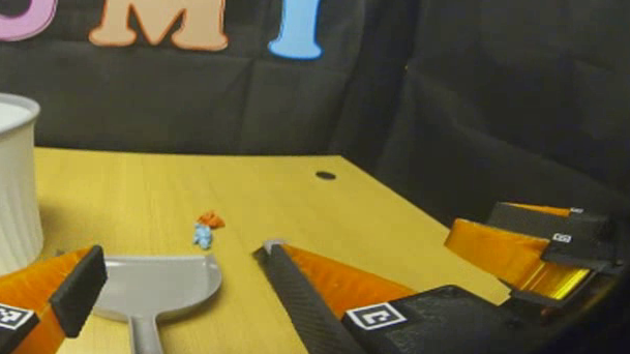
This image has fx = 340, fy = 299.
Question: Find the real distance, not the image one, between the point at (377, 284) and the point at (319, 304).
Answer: ~0.9 in.

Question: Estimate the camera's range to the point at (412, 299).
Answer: ~3.5 in.

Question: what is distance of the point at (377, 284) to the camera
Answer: ~4.2 in.

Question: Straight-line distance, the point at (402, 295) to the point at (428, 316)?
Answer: ~0.8 in.

